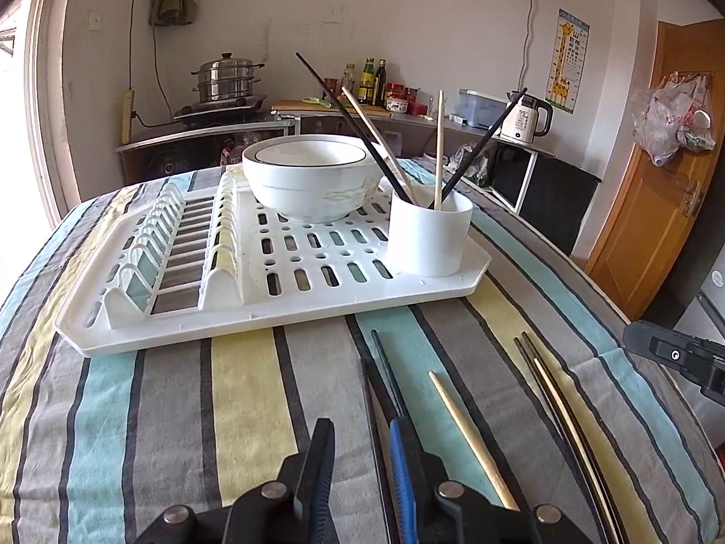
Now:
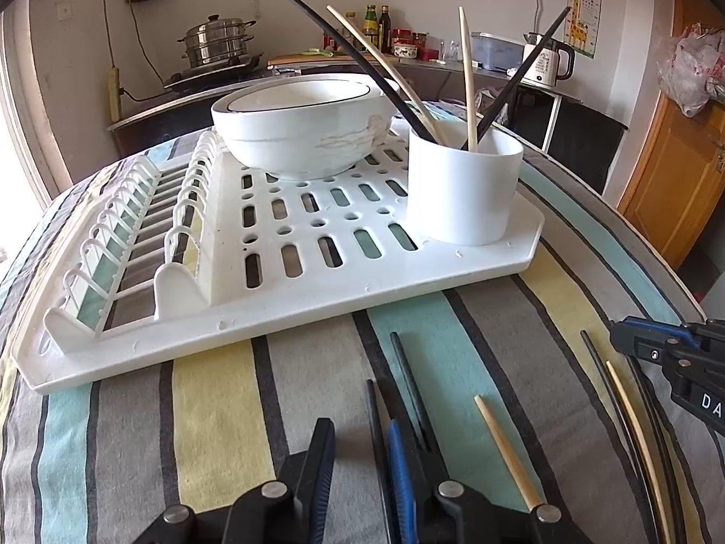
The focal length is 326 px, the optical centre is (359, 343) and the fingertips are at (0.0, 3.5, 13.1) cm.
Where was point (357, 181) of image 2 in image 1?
[349, 227]
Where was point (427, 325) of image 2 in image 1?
[398, 327]
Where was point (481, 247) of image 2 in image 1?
[439, 278]
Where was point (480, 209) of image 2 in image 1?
[439, 252]
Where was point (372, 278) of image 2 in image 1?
[360, 294]
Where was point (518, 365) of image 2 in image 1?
[462, 357]
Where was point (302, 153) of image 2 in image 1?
[310, 202]
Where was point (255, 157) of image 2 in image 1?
[274, 200]
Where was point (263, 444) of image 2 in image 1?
[282, 395]
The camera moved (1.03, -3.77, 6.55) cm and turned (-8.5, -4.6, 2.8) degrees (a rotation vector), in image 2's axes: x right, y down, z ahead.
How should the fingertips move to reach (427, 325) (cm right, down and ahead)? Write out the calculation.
Same point in image 1: (398, 327)
Lens distortion: small
Corrected for the turn = (398, 327) rotated by (8.5, 4.6, -2.8) degrees = (424, 275)
Parallax in y = 275 - 325 = -50 px
Pixels from centre = 275 - 343 = -68 px
Depth = (focal length * move down - pixels from centre * move ahead) / parallax = (326 * (-3.77) - (-68) * 6.55) / (-50) = (-1229.02 - (-445.4)) / (-50) = -783.62 / (-50) = 15.7 cm
Right of the camera = (x - centre x) * depth / focal length = (427 - 359) * 15.7 / 326 = 3.3 cm
Down from the camera = (y - centre y) * depth / focal length = (325 - 343) * 15.7 / 326 = -0.9 cm
From the fingertips = (right, down, depth) - fingertips = (3.3, -0.9, 15.7) - (0.0, 3.5, 13.1) = (3.3, -4.4, 2.6) cm
Between the fingers? no
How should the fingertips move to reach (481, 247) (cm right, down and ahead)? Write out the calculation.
Same point in image 1: (439, 278)
Lens distortion: too large to triangulate
Depth: about 17.9 cm
Right of the camera: about 7.3 cm
Down from the camera: about -5.7 cm
From the fingertips = (right, down, depth) - fingertips = (7.3, -5.7, 17.9) - (0.0, 3.5, 13.1) = (7.3, -9.2, 4.8) cm
Between the fingers? no
